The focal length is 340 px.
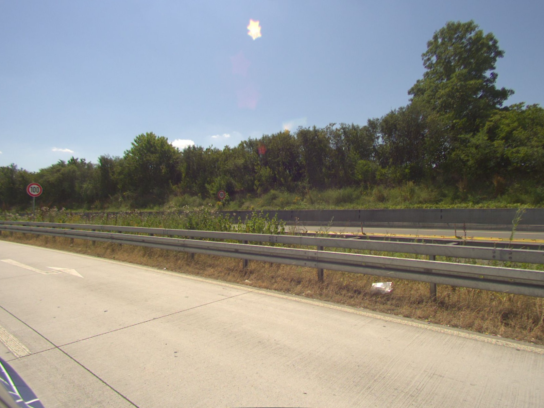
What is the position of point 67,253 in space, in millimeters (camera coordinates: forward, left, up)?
(11709, 7023, -1664)

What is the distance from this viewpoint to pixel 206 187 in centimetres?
3336

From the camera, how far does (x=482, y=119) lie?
2048 cm

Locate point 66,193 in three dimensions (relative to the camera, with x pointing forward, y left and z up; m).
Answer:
(49.52, 29.88, 1.43)

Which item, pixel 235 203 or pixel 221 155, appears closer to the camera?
pixel 235 203

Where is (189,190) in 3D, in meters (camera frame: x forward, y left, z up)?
(36.84, 8.88, 1.46)

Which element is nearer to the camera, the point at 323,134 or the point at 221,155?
the point at 323,134

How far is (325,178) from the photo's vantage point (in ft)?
86.6

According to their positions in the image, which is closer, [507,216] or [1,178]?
[507,216]

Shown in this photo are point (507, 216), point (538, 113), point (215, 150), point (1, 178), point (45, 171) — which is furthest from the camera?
point (1, 178)

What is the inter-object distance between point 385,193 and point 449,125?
19.1ft

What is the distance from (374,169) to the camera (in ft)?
80.6

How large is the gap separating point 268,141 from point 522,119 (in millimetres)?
18810

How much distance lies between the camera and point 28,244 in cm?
1498

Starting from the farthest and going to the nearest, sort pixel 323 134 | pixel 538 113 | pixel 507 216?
pixel 323 134, pixel 538 113, pixel 507 216

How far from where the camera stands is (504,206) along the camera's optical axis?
1717cm

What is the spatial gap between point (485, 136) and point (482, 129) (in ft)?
4.49

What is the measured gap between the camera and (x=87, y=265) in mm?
9191

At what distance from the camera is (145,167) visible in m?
41.0

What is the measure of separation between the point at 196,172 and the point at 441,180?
85.3ft

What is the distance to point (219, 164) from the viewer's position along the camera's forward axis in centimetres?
3420

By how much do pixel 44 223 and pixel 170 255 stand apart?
450 inches

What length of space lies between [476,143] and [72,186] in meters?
50.8
